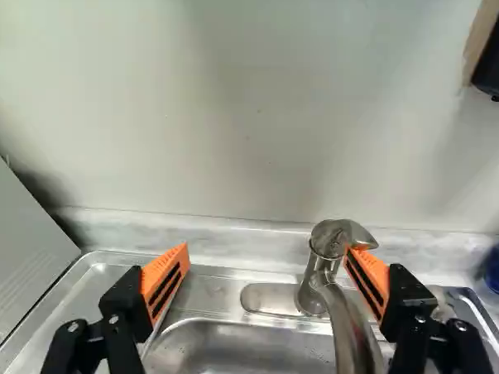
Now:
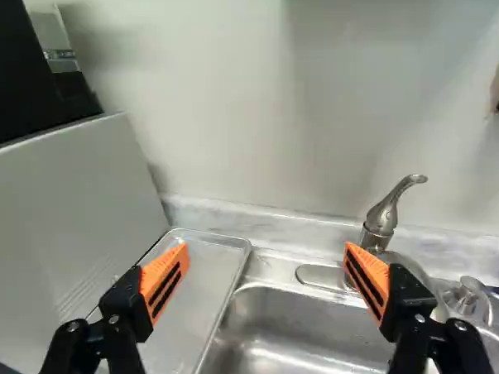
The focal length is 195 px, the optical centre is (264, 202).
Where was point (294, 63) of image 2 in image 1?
[191, 17]
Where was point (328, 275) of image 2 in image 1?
[280, 296]
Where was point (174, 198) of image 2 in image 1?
[80, 213]
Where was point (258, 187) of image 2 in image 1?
[187, 194]
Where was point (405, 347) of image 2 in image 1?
on the gripper
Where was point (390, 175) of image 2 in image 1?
[343, 172]
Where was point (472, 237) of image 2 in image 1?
[438, 236]
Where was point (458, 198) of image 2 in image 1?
[423, 194]
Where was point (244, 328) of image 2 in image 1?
[187, 365]
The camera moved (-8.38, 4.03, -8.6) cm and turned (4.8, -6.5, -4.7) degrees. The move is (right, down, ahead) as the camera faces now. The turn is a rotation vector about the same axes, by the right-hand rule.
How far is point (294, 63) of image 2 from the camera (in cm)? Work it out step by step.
Match in image 1: (191, 17)
Lens distortion: small
Without the rotation = (191, 17) rotated by (-4.8, 6.5, 4.7) degrees = (232, 47)
Parallax in x = 232 - 294 = -62 px
Pixels from centre = 232 - 264 = -32 px
Depth = (focal length * move right - pixels from centre * move ahead) / parallax = (195 * (-8.38) - (-32) * (-8.6)) / (-62) = (-1634.1 - 275.2) / (-62) = -1909.3 / (-62) = 30.8 cm
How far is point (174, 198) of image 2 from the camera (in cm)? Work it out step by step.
Match in image 1: (80, 213)
Lens distortion: small
Without the rotation = (80, 213) rotated by (-4.8, 6.5, 4.7) degrees = (116, 215)
Parallax in x = 116 - 174 = -58 px
Pixels from centre = 116 - 264 = -148 px
Depth = (focal length * move right - pixels from centre * move ahead) / parallax = (195 * (-8.38) - (-148) * (-8.6)) / (-58) = (-1634.1 - 1272.8) / (-58) = -2906.9 / (-58) = 50.1 cm
